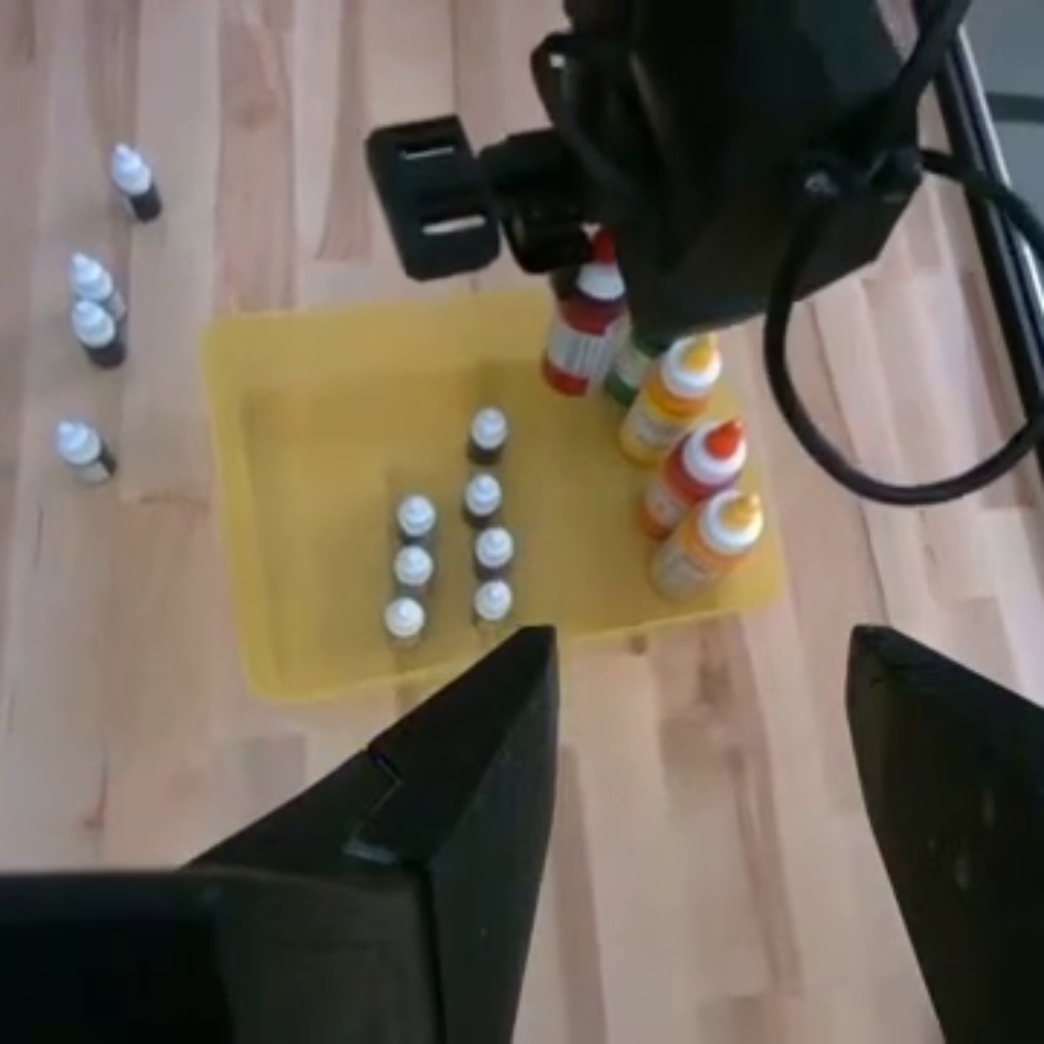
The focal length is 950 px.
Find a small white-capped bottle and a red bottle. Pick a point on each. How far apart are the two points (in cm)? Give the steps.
Small white-capped bottle: at (88, 453), depth ≈ 44.8 cm
Red bottle: at (584, 332), depth ≈ 43.1 cm
Gap across the image ≈ 24.4 cm
Depth gap = 44.8 − 43.1 = 1.7 cm
Total distance = √(gap across the image² + depth gap²) = √(24.4² + 1.7²) = 24.5 cm
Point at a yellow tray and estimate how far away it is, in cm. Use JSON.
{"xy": [352, 390], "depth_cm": 51.9}
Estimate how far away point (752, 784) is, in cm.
49.7
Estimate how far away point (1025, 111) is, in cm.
197.4
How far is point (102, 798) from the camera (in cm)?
42.8
